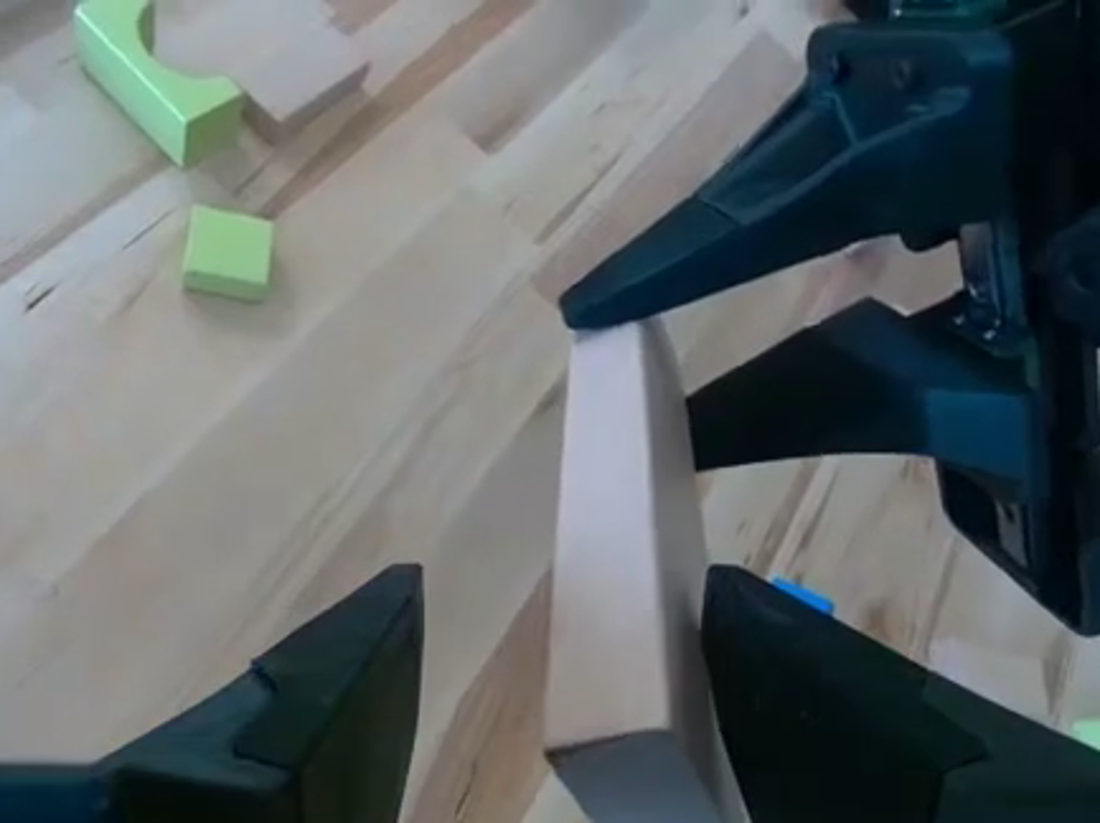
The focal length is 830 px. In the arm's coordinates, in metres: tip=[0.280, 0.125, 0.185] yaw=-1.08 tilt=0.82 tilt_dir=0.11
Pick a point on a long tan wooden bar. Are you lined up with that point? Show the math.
Long tan wooden bar: at (628, 598)
Going straight down, the gripper lands at: (577, 608)
Gap right in the image ≈ 0.003 m
Gap up in the image ≈ -0.001 m
Image right, in the arm's axes = (cos(yaw), sin(yaw)) = (cos(-1.08), sin(-1.08)) = (0.471, -0.882)
Image up, in the arm's axes = (-sin(yaw), cos(yaw)) = (0.882, 0.471)
Move = gap right * image right + gap up * image up = 0.003 * (0.471, -0.882) + (-0.001) * (0.882, 0.471) = (0.001, -0.003) m
Goal = tip + move = (0.280, 0.125) + (0.001, -0.003) = (0.281, 0.122) m
Length of the move = sqrt(0.001^2 + (-0.003)^2) = 0.003 m
Lined up (within 0.02 m)? 0.003 < 0.02, so yes
